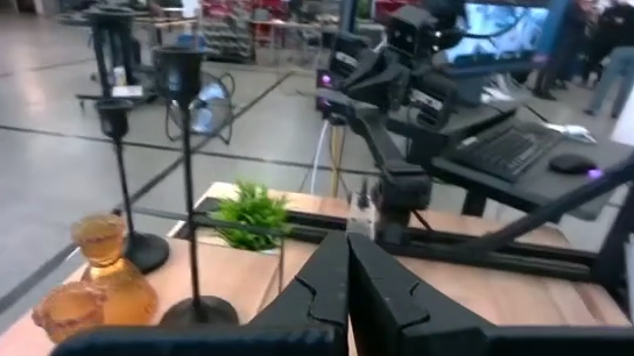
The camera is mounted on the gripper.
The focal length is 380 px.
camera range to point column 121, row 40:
3552 mm
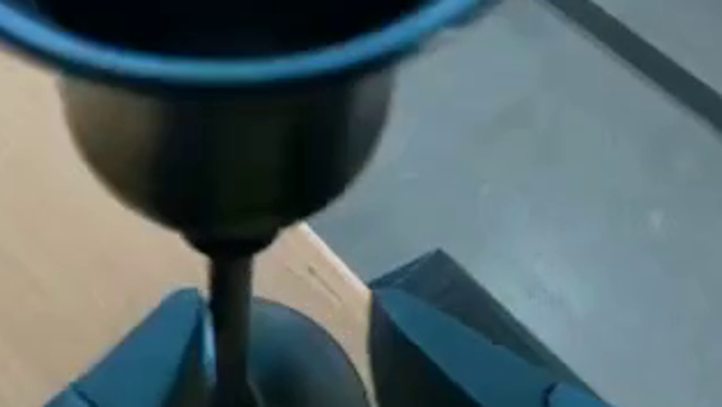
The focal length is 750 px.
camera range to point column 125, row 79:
60 mm
